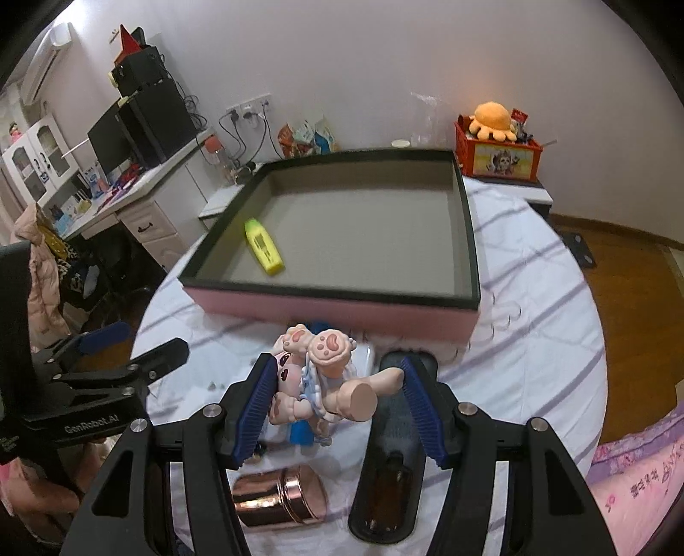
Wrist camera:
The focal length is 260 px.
Prompt: Find the depth of the yellow highlighter at [264, 246].
a: 10.2 centimeters
b: 17.6 centimeters
c: 5.9 centimeters
d: 30.2 centimeters
Response: d

Prompt: i need the depth for the orange plush at [491, 119]
a: 67.8 centimeters
b: 41.9 centimeters
Response: a

Prompt: Range to the brown bottle at [391, 488]?
a: 13.9 centimeters
b: 30.2 centimeters
c: 65.8 centimeters
d: 6.4 centimeters
Response: a

Prompt: The copper tin at [278, 498] is how far from the pink pig figurine at [321, 377]?
a: 21.5 centimeters
b: 9.9 centimeters
Response: b

